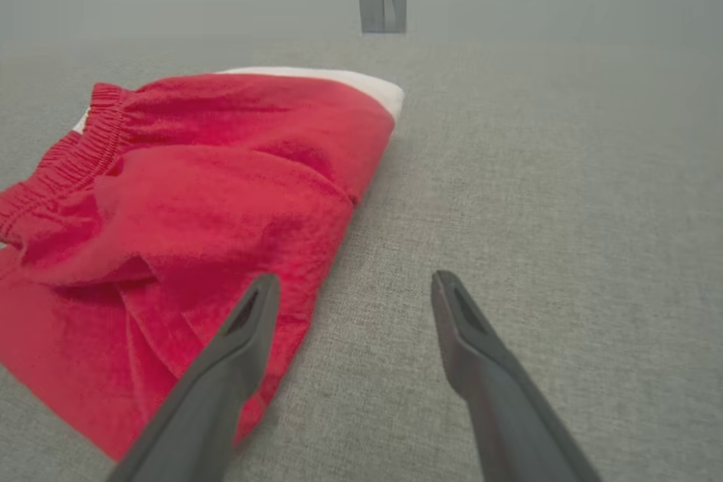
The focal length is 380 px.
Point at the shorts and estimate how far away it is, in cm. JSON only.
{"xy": [181, 203], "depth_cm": 12.9}
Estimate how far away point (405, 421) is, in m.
0.126
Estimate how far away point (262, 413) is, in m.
0.126
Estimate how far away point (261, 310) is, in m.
0.088
